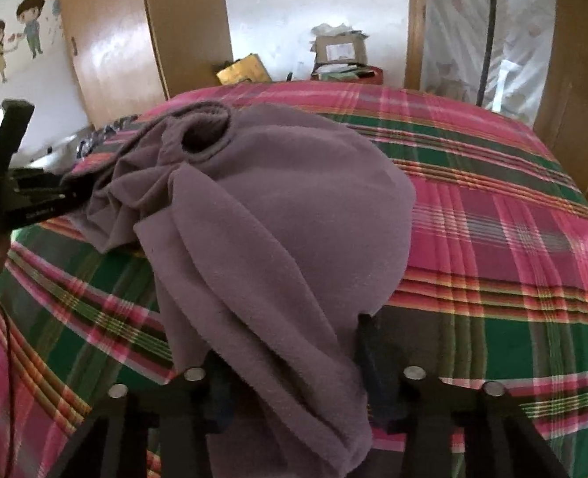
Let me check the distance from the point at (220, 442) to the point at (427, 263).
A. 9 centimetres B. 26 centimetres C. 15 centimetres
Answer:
C
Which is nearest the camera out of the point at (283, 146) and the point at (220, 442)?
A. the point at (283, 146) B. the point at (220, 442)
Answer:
B
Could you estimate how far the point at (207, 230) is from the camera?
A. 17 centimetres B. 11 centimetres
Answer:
B
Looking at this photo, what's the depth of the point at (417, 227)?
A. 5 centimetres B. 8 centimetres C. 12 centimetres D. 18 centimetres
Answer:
D
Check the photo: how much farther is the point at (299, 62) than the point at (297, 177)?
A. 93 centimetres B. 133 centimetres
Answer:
A
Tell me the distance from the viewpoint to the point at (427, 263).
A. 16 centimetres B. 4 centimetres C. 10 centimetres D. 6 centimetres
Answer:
A
